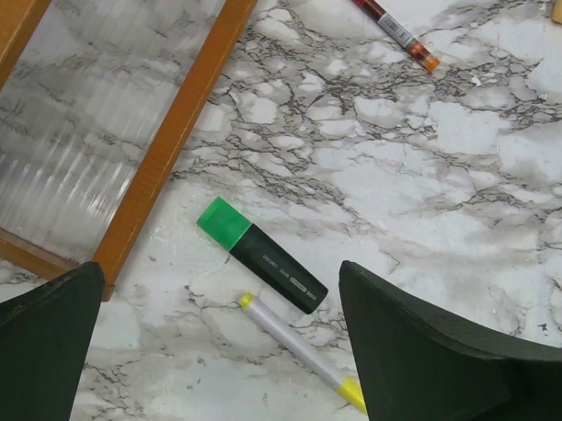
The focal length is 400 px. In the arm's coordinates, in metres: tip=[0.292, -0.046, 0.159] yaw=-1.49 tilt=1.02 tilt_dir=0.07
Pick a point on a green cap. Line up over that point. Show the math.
Green cap: at (223, 222)
Where the gripper would land: (224, 274)
Gap right in the image ≈ -0.001 m
Gap up in the image ≈ 0.035 m
Image right, in the arm's axes = (cos(yaw), sin(yaw)) = (cos(-1.49), sin(-1.49)) = (0.081, -0.997)
Image up, in the arm's axes = (-sin(yaw), cos(yaw)) = (0.997, 0.081)
Move = gap right · image right + gap up · image up = -0.001 · (0.081, -0.997) + 0.035 · (0.997, 0.081) = (0.035, 0.004) m
Goal = tip + move = (0.292, -0.046) + (0.035, 0.004) = (0.327, -0.042) m
Length of the move = √(0.035² + 0.004²) = 0.035 m
Lined up before moving (within 0.02 m)? 0.035 ≥ 0.02, so no
